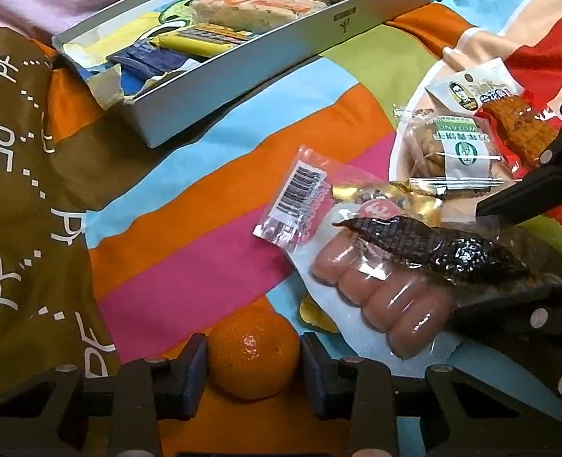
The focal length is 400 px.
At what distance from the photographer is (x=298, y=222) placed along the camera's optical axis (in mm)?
180

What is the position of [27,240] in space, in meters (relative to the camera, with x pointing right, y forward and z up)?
(-0.139, 0.192, -0.005)

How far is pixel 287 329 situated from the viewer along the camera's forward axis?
0.15 metres

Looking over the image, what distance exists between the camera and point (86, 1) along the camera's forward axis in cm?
37.2

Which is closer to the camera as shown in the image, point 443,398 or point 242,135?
point 443,398

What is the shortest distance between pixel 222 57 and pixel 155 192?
0.09 meters

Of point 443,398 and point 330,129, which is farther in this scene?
point 330,129

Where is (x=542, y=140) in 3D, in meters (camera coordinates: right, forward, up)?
(0.162, 0.209, 0.055)

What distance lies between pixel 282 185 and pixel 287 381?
0.09m

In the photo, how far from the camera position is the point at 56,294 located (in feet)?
0.56

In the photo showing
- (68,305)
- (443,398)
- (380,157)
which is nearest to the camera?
(443,398)

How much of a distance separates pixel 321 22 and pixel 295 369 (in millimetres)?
226

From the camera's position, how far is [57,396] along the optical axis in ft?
0.24

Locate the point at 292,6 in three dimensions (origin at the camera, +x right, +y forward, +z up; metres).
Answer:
(0.011, 0.270, 0.166)

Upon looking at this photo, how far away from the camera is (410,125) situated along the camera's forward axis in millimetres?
239

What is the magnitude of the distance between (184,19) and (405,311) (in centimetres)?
36.1

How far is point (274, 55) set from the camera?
251mm

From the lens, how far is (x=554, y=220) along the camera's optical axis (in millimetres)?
175

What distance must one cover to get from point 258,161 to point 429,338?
0.423 feet

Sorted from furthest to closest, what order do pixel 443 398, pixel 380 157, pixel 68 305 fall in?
pixel 380 157 → pixel 68 305 → pixel 443 398

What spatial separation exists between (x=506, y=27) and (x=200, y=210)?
12.12 inches

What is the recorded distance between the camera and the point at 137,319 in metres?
0.18

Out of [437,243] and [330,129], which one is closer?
[437,243]
